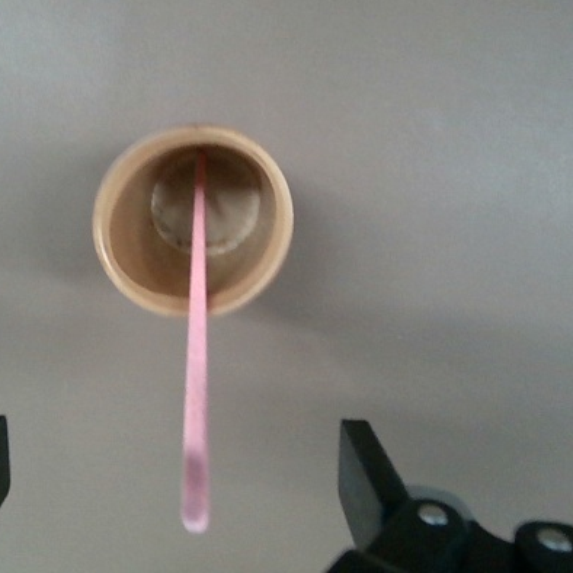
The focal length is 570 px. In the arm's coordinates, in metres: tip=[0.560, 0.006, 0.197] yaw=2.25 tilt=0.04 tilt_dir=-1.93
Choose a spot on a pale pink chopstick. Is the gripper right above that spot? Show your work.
Pale pink chopstick: at (194, 496)
Spot straight below the gripper: (183, 404)
Error right in the picture ≈ 0.005 m
Error up in the picture ≈ -0.017 m
Picture right, in the arm's axes = (cos(yaw), sin(yaw)) = (cos(2.25), sin(2.25)) = (-0.628, 0.778)
Picture up, in the arm's axes = (-sin(yaw), cos(yaw)) = (-0.778, -0.628)
Move = error right · picture right + error up · picture up = 0.005 · (-0.628, 0.778) + (-0.017) · (-0.778, -0.628) = (0.010, 0.015) m
Goal = tip + move = (0.560, 0.006) + (0.010, 0.015) = (0.570, 0.021) m
Length of the move = √(0.010² + 0.015²) = 0.018 m
Lined up (within 0.02 m)? 0.018 < 0.02, so yes
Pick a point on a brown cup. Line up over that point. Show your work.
Brown cup: at (143, 213)
Spot straight below the gripper: (183, 404)
Error right in the picture ≈ -0.032 m
Error up in the picture ≈ 0.056 m
Picture right, in the arm's axes = (cos(yaw), sin(yaw)) = (cos(2.25), sin(2.25)) = (-0.628, 0.778)
Picture up, in the arm's axes = (-sin(yaw), cos(yaw)) = (-0.778, -0.628)
Move = error right · picture right + error up · picture up = -0.032 · (-0.628, 0.778) + 0.056 · (-0.778, -0.628) = (-0.023, -0.060) m
Goal = tip + move = (0.560, 0.006) + (-0.023, -0.060) = (0.537, -0.054) m
Length of the move = √((-0.023)² + (-0.060)²) = 0.064 m
Lined up before the move (within 0.02 m)? 0.064 ≥ 0.02, so no
